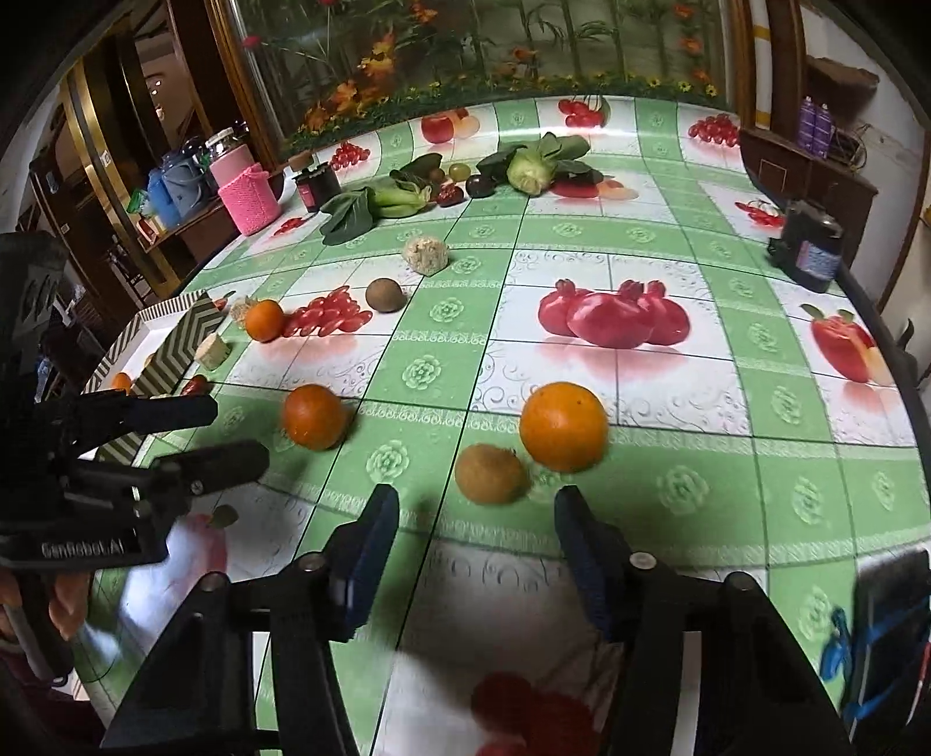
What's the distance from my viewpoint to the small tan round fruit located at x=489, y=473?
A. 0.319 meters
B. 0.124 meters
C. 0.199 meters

B.

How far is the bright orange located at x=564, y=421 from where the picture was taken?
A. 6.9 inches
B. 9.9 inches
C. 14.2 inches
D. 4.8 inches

D.

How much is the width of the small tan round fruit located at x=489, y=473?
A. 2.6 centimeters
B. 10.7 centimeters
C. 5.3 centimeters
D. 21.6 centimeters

A.

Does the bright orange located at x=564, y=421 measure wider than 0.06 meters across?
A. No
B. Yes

A.

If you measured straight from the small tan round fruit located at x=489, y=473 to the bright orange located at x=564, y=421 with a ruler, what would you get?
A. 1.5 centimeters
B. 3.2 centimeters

B.

